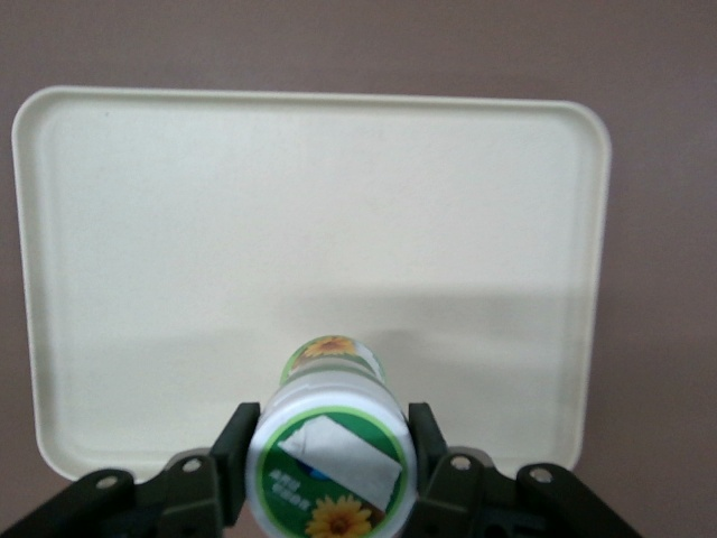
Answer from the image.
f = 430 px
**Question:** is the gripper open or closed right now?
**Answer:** closed around a white container

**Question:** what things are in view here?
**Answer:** a tray, a white container with a green label, and black gripper fingers

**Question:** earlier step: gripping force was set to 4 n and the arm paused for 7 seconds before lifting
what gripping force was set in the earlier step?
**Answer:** the gripping force was set to 4 n.

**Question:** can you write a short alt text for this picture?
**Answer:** a black gripper holds a white container with a green flower label over an off-white tray on a brownish surface.

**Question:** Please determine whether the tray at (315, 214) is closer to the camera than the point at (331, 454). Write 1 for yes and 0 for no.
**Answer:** 0

